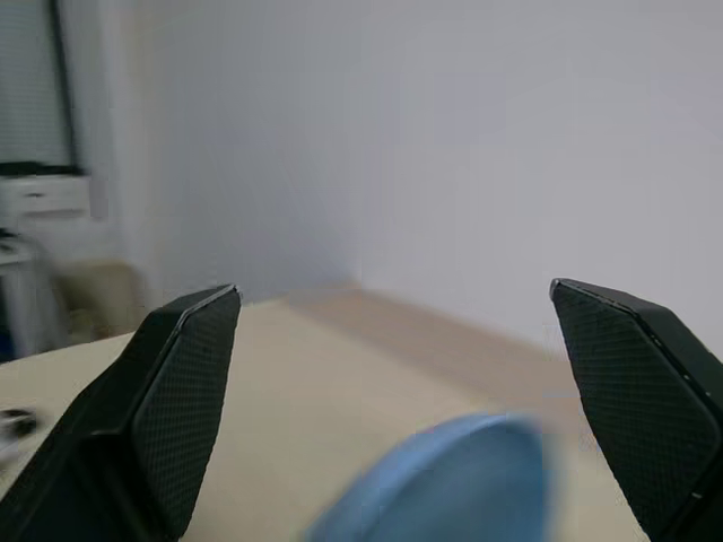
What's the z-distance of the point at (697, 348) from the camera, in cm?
6.7

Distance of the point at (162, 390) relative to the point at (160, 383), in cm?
0.1

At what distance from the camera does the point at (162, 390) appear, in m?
0.063

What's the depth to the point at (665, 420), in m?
0.065

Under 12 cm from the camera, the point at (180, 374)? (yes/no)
Yes

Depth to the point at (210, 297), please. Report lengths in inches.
3.4

